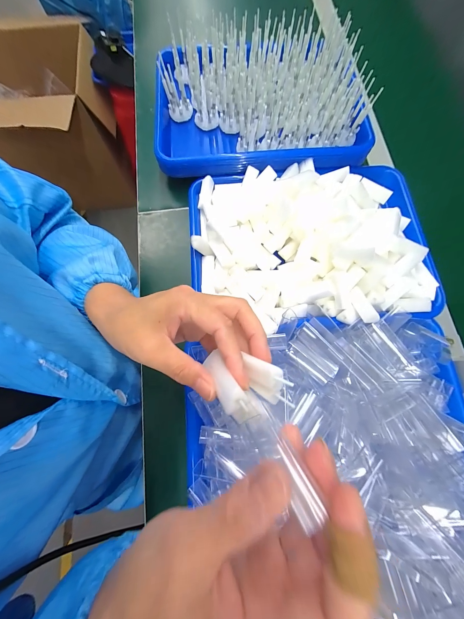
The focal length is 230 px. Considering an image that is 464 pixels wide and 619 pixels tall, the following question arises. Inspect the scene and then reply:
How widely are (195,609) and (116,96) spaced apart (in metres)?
1.212

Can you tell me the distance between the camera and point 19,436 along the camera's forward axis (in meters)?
0.156

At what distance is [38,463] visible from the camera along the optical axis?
17.5cm

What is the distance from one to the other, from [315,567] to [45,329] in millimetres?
234

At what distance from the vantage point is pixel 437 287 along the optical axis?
0.990ft

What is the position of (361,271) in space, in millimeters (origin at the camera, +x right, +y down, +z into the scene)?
(162, -48, 288)

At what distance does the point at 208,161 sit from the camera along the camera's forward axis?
13.43 inches

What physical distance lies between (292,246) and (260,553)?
305mm

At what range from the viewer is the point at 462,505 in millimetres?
227

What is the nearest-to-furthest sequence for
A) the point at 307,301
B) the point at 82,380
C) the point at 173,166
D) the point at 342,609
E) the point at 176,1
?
the point at 342,609 < the point at 82,380 < the point at 307,301 < the point at 173,166 < the point at 176,1

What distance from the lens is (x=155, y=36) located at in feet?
1.703

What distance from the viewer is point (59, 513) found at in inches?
7.98

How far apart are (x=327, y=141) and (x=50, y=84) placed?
3.344ft

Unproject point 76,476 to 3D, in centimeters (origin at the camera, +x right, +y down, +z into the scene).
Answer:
(-14.4, 15.5, 21.4)

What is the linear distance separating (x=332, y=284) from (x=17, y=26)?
1.363 m

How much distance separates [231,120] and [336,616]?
48.9 cm

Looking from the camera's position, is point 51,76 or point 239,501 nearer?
point 239,501

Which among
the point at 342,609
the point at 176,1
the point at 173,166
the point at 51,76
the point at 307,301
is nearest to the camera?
the point at 342,609

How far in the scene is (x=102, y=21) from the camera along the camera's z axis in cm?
90.2

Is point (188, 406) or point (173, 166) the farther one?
point (173, 166)

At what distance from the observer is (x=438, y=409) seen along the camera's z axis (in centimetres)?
25.5

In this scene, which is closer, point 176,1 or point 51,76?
point 176,1

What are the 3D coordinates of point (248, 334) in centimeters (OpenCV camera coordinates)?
(1.3, 2.1, 19.0)
